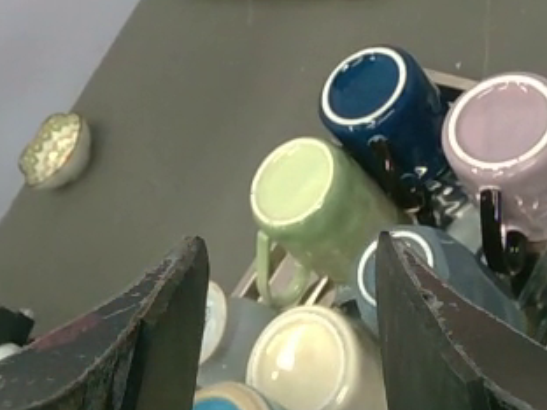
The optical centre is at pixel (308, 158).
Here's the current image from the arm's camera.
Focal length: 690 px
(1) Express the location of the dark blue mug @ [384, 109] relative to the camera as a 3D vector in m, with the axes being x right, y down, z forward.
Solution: (0.055, -0.035, 0.491)
